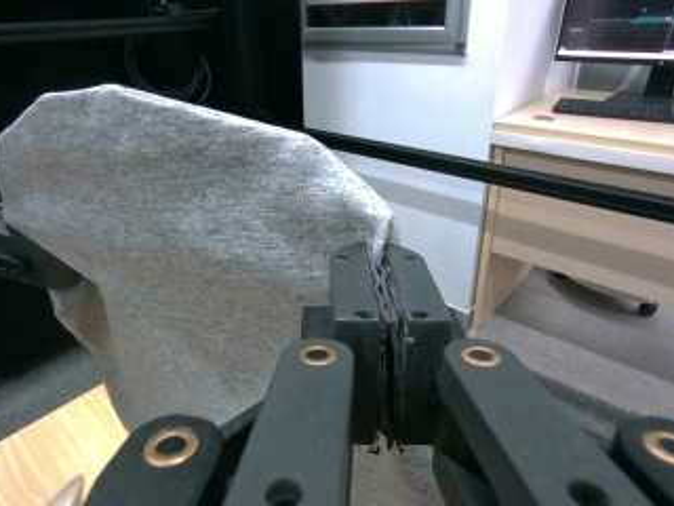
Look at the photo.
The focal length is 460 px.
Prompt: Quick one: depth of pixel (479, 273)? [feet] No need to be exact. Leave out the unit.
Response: 5

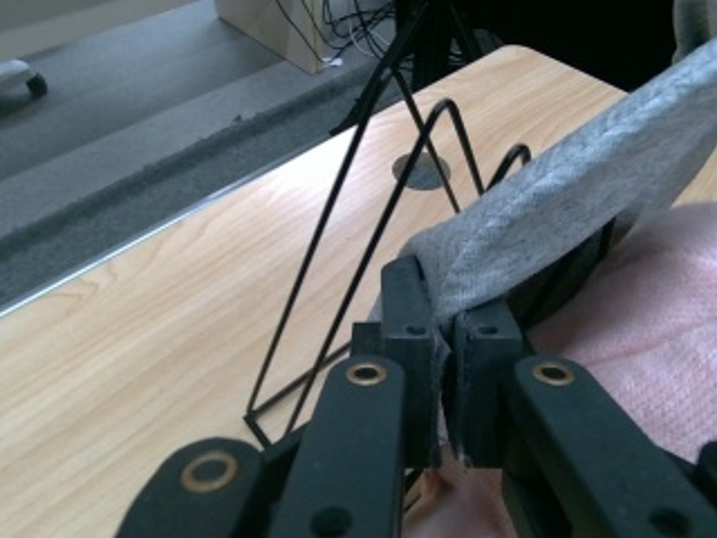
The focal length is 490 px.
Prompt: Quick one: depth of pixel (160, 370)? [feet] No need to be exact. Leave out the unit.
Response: 1

